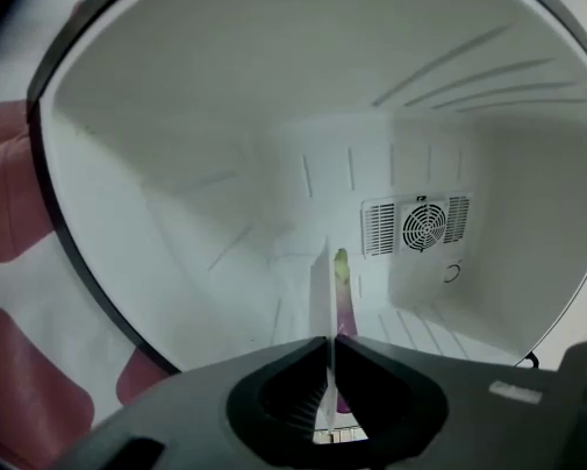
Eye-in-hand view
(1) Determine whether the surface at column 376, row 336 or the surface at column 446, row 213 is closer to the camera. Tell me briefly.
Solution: The surface at column 446, row 213 is closer.
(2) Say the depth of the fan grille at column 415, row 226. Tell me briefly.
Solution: About 0.251 metres.
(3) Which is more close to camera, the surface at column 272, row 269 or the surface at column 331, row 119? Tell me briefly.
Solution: The surface at column 331, row 119, I think.
